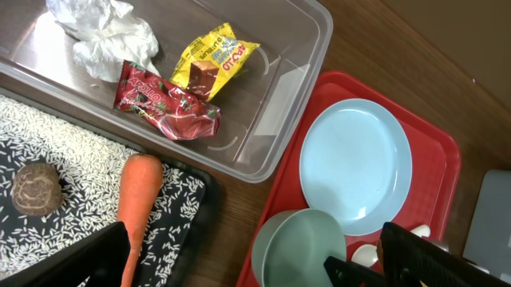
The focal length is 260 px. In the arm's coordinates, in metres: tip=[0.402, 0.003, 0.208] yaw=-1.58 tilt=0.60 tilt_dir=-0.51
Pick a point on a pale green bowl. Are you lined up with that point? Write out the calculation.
Pale green bowl: pixel (300, 235)
Spot straight below the gripper: (196, 183)
Gap right in the image ~ 0.126 m
Gap up in the image ~ -0.065 m
Image right, in the arm's axes = (cos(yaw), sin(yaw)) = (cos(-1.58), sin(-1.58)) = (-0.009, -1.000)
Image up, in the arm's axes = (-sin(yaw), cos(yaw)) = (1.000, -0.009)
Move = gap right * image right + gap up * image up = 0.126 * (-0.009, -1.000) + (-0.065) * (1.000, -0.009) = (-0.066, -0.125) m
Goal = tip + move = (0.402, 0.003) + (-0.066, -0.125) = (0.336, -0.122) m
Length of the move = sqrt((-0.066)**2 + (-0.125)**2) = 0.141 m
Lined up (within 0.02 m)? 0.141 >= 0.02, so no
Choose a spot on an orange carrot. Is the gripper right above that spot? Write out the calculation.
Orange carrot: pixel (142, 170)
Spot straight below the gripper: (196, 183)
Gap right in the image ~ -0.055 m
Gap up in the image ~ 0.016 m
Image right, in the arm's axes = (cos(yaw), sin(yaw)) = (cos(-1.58), sin(-1.58)) = (-0.009, -1.000)
Image up, in the arm's axes = (-sin(yaw), cos(yaw)) = (1.000, -0.009)
Move = gap right * image right + gap up * image up = -0.055 * (-0.009, -1.000) + 0.016 * (1.000, -0.009) = (0.016, 0.055) m
Goal = tip + move = (0.402, 0.003) + (0.016, 0.055) = (0.418, 0.058) m
Length of the move = sqrt(0.016**2 + 0.055**2) = 0.057 m
Lined up (within 0.02 m)? 0.057 >= 0.02, so no
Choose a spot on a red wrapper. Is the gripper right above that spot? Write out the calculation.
Red wrapper: pixel (185, 116)
Spot straight below the gripper: (196, 183)
Gap right in the image ~ -0.017 m
Gap up in the image ~ 0.071 m
Image right, in the arm's axes = (cos(yaw), sin(yaw)) = (cos(-1.58), sin(-1.58)) = (-0.009, -1.000)
Image up, in the arm's axes = (-sin(yaw), cos(yaw)) = (1.000, -0.009)
Move = gap right * image right + gap up * image up = -0.017 * (-0.009, -1.000) + 0.071 * (1.000, -0.009) = (0.071, 0.016) m
Goal = tip + move = (0.402, 0.003) + (0.071, 0.016) = (0.473, 0.019) m
Length of the move = sqrt(0.071**2 + 0.016**2) = 0.073 m
Lined up (within 0.02 m)? 0.073 >= 0.02, so no
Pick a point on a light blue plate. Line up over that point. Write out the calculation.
Light blue plate: pixel (355, 156)
Spot straight below the gripper: (196, 183)
Gap right in the image ~ 0.221 m
Gap up in the image ~ 0.034 m
Image right, in the arm's axes = (cos(yaw), sin(yaw)) = (cos(-1.58), sin(-1.58)) = (-0.009, -1.000)
Image up, in the arm's axes = (-sin(yaw), cos(yaw)) = (1.000, -0.009)
Move = gap right * image right + gap up * image up = 0.221 * (-0.009, -1.000) + 0.034 * (1.000, -0.009) = (0.032, -0.221) m
Goal = tip + move = (0.402, 0.003) + (0.032, -0.221) = (0.434, -0.218) m
Length of the move = sqrt(0.032**2 + (-0.221)**2) = 0.223 m
Already lined up (within 0.02 m)? 0.223 >= 0.02, so no
